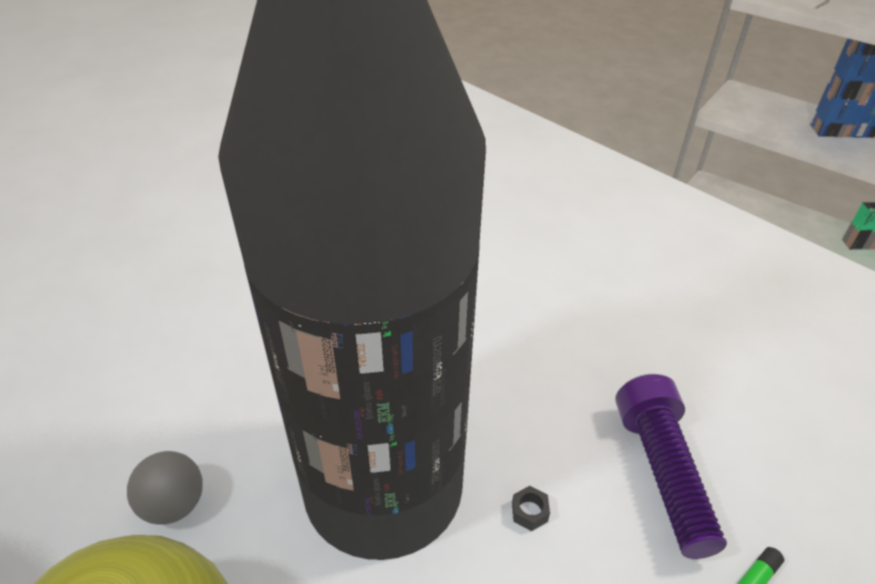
Taking depth into account, the ball at x=164, y=487 and the bolt at x=671, y=462 are 22.3 cm apart.
The nut at x=533, y=498 lies at a distance from pixel x=304, y=333 of about 16.5 cm.
Pixel x=851, y=255 is at a depth of 120.5 cm.
The nut at x=533, y=498 sits 31.4 cm from the camera.
The distance from pixel x=851, y=255 to pixel x=211, y=176 is 114.3 cm.
Pixel x=273, y=225 lies at a distance from pixel x=766, y=473 of about 27.6 cm.
In camera coordinates, the bolt at x=671, y=462 has a depth of 30.7 cm.
